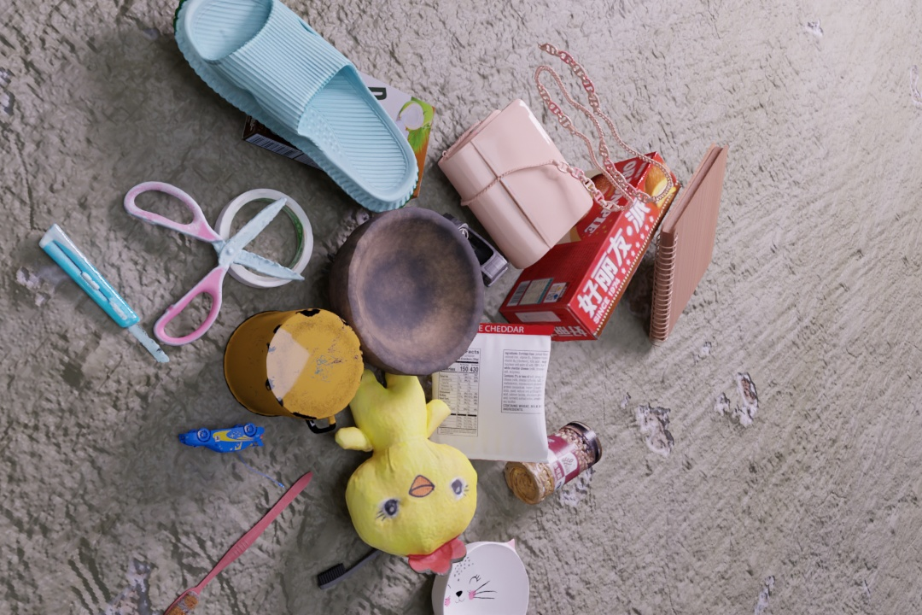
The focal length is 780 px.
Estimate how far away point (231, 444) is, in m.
0.686
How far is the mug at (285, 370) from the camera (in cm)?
71.0
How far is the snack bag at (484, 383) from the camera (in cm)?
82.0
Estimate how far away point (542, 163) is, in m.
0.755
